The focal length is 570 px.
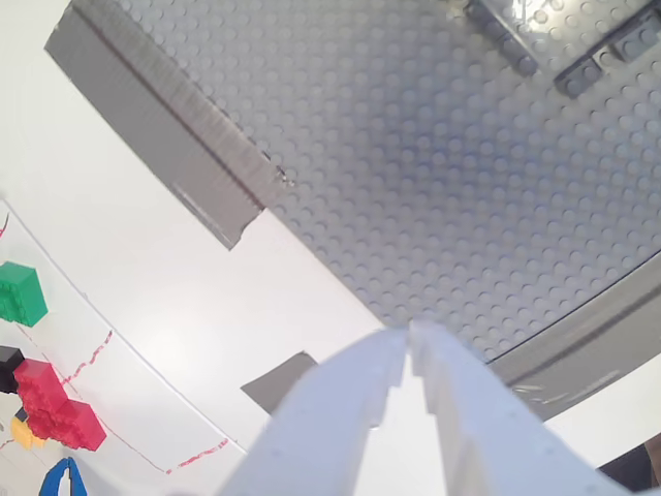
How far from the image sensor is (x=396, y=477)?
0.286 metres

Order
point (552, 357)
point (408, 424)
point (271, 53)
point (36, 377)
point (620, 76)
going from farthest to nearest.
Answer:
1. point (36, 377)
2. point (408, 424)
3. point (552, 357)
4. point (271, 53)
5. point (620, 76)

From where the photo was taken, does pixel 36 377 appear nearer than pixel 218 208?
No

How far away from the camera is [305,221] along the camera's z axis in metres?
0.231

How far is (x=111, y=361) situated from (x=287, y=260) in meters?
0.154

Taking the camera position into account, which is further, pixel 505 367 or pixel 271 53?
pixel 505 367

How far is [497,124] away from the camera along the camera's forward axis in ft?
0.640

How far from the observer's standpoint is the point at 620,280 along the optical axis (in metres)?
0.208

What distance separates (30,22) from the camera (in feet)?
0.720

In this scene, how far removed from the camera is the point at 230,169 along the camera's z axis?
22.7 cm

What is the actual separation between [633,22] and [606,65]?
20mm

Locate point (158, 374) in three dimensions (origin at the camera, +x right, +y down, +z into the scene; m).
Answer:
(-0.117, 0.085, 0.296)

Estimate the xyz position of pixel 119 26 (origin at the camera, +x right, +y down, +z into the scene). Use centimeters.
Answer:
(-10.6, -8.7, 20.9)

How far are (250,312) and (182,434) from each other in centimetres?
12.2

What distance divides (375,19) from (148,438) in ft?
0.979

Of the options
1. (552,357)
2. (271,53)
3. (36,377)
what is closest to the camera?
(271,53)

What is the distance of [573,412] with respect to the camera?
242mm

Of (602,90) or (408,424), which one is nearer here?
(602,90)

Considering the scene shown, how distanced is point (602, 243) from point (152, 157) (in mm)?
195

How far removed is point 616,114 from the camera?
18.1cm

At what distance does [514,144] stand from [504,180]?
0.015 m

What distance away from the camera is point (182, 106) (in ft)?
0.723

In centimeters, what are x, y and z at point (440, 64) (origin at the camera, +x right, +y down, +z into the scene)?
(2.7, -5.6, 18.9)
